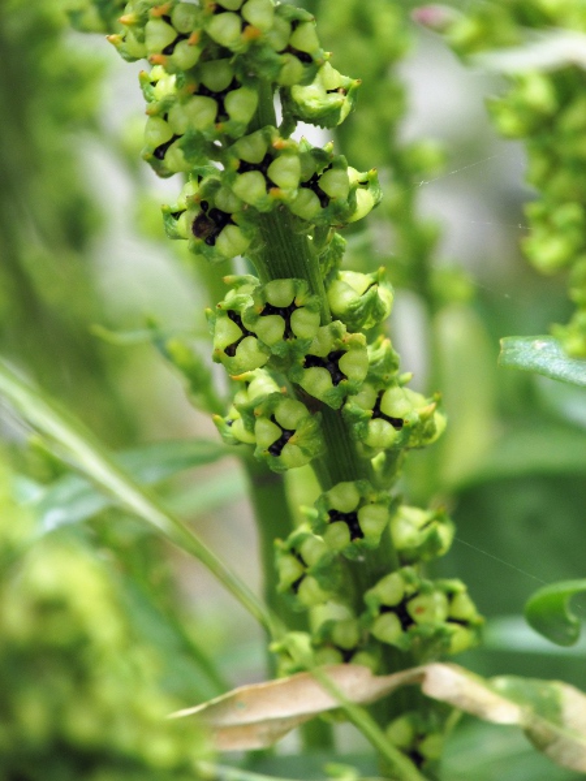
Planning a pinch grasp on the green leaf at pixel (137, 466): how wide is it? roughly 4 mm
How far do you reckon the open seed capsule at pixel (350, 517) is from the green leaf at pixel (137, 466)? Just about 47 mm.
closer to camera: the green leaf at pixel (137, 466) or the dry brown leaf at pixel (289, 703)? The dry brown leaf is closer.
